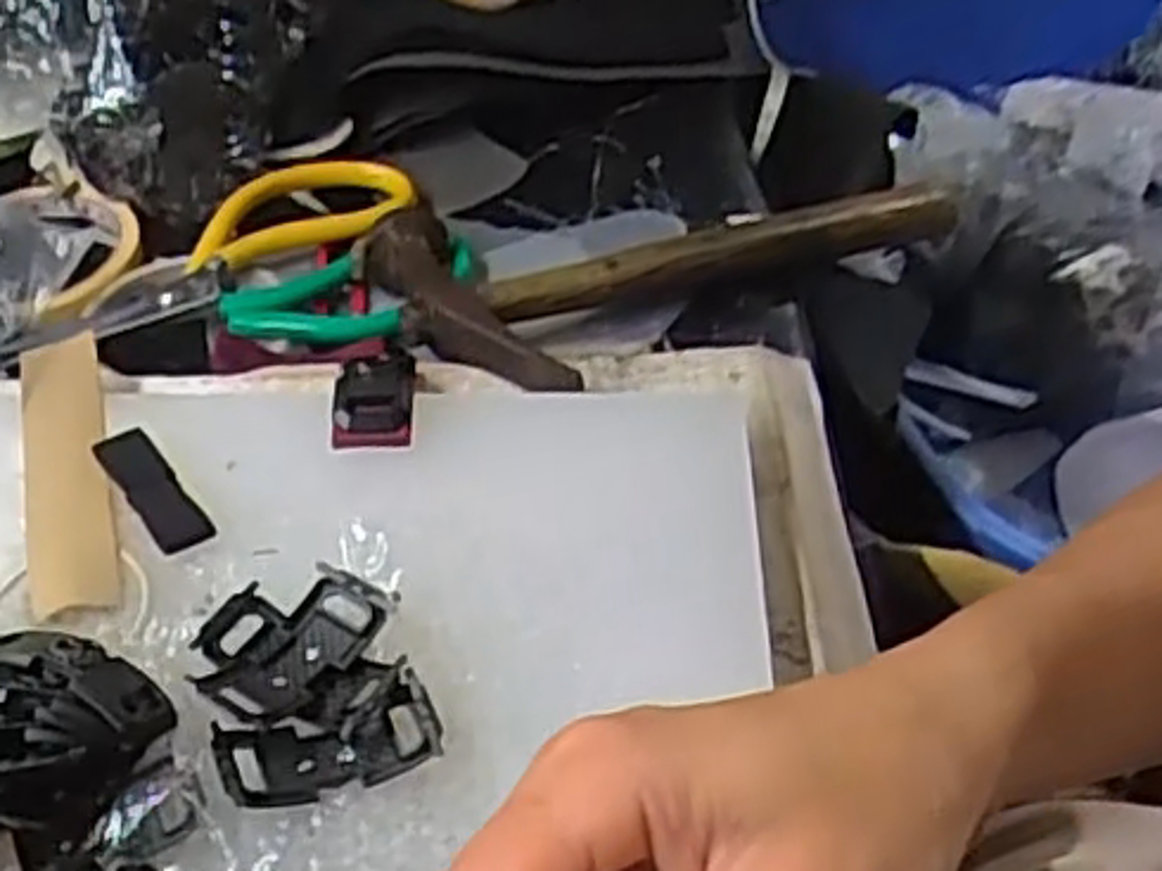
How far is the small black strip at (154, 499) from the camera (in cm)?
43.8
